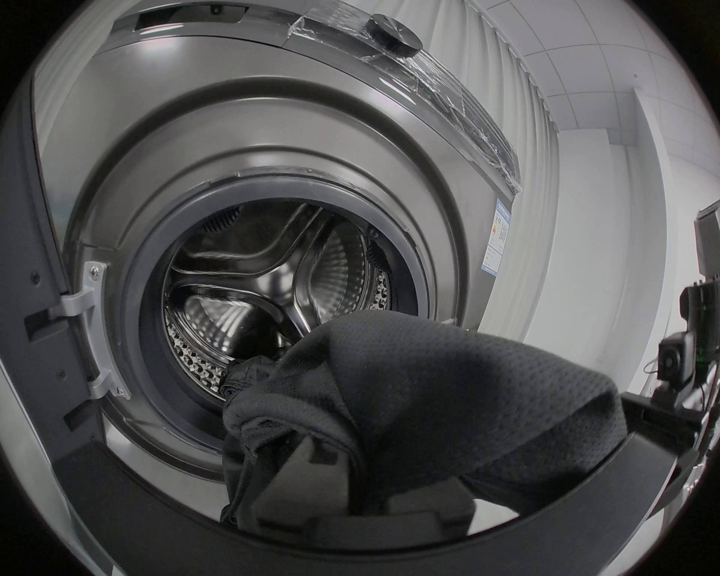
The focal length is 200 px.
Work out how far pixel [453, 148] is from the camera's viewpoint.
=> approx. 174mm
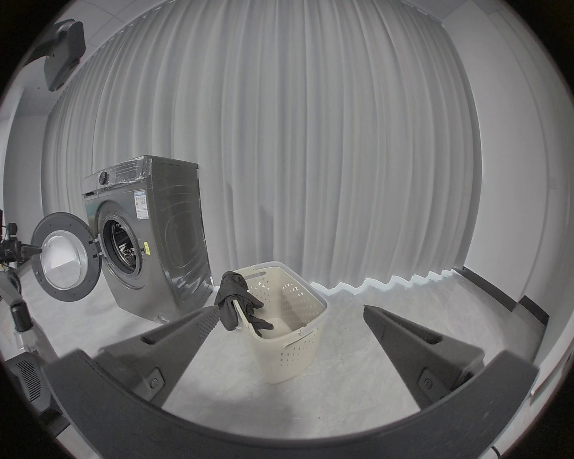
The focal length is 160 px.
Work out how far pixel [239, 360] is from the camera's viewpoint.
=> approx. 533mm
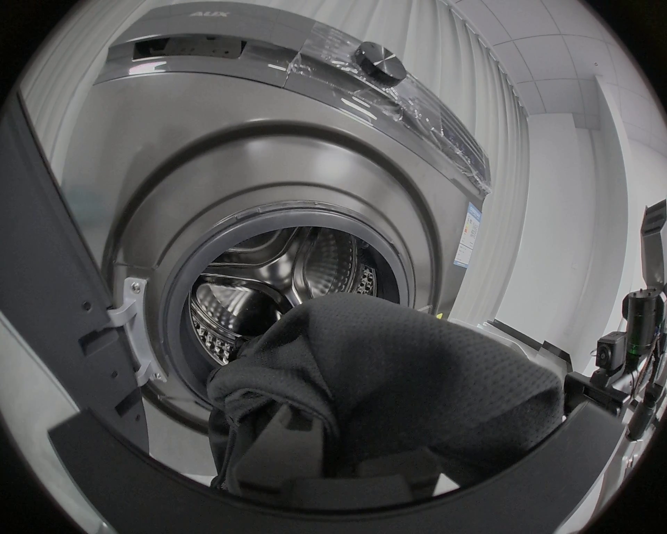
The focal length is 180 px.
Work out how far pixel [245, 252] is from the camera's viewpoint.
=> approx. 411mm
